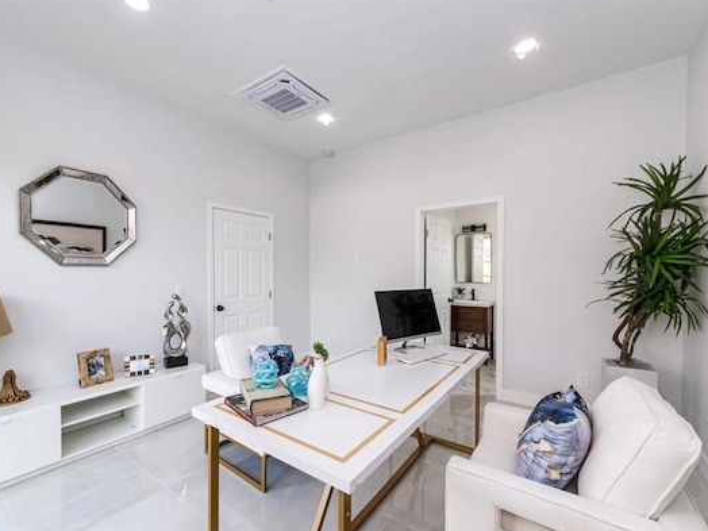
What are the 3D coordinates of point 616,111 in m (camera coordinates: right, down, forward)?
(2.16, -1.26, 2.70)

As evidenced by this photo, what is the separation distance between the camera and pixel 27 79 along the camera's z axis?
230 centimetres

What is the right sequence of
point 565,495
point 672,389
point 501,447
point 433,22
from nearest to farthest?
point 565,495 < point 501,447 < point 433,22 < point 672,389

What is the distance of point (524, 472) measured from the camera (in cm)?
112

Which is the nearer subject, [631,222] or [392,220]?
[631,222]

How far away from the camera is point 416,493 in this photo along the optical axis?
1.83m

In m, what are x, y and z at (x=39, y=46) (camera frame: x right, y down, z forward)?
(-2.26, -1.57, 2.35)

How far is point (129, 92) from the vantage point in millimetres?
2814

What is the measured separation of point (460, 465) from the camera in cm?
111

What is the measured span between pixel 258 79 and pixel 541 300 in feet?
10.3

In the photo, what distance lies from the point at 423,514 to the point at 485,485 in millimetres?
863

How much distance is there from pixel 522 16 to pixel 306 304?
3.74 metres

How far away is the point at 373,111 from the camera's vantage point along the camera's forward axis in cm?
327

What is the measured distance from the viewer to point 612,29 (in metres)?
2.18

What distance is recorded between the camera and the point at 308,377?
149 centimetres

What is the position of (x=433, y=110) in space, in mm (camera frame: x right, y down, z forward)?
(784, -1540, 3251)

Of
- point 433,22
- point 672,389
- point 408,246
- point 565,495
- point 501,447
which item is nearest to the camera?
point 565,495

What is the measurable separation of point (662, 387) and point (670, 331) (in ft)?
1.44

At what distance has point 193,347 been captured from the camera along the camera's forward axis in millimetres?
3277

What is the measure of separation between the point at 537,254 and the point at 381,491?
239 centimetres

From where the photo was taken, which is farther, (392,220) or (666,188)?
(392,220)

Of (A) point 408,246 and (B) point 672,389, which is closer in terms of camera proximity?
(B) point 672,389

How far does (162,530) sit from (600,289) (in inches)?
134
